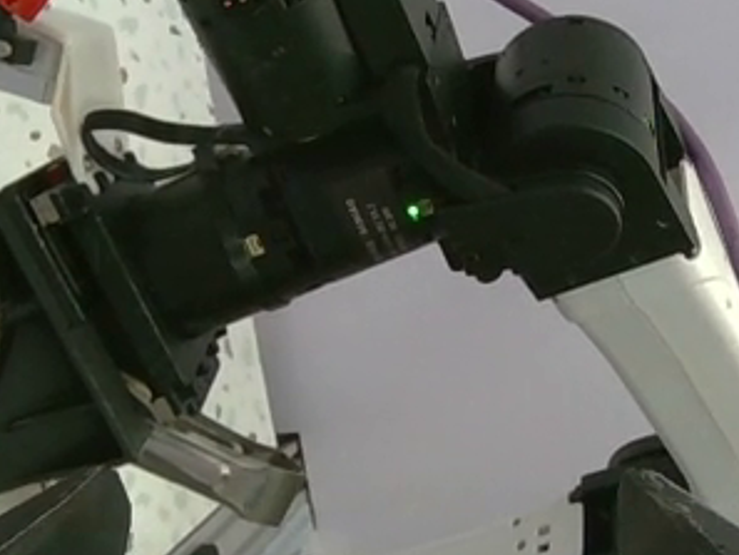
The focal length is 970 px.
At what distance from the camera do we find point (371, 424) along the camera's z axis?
35.98 inches

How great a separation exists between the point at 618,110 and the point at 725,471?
0.582 feet

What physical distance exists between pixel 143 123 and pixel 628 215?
6.48 inches

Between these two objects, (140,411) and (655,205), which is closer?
(655,205)

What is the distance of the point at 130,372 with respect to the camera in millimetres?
343

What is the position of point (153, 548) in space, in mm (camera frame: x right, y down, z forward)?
(-154, 194, 692)

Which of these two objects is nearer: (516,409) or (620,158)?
(620,158)

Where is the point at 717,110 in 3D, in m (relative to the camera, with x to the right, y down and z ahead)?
(0.275, -0.132, 0.758)

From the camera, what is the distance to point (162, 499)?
2.329 feet

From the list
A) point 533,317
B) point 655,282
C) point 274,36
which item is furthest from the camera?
point 533,317

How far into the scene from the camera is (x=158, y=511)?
70.1 centimetres

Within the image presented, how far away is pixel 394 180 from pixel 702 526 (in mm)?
221

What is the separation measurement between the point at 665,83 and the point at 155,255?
550 mm

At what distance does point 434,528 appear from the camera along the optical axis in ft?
3.00

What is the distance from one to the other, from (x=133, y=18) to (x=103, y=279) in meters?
0.48

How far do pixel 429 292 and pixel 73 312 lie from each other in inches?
22.32

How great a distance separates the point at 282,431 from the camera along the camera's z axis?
3.078 feet

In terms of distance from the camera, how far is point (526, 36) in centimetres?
33.3

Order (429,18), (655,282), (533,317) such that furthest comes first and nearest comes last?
(533,317) > (655,282) > (429,18)

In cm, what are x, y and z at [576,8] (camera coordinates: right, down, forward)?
(16.6, -21.5, 77.8)

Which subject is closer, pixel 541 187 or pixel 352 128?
pixel 541 187

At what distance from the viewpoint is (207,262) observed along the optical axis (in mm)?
333

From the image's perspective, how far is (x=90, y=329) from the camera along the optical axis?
1.086 ft
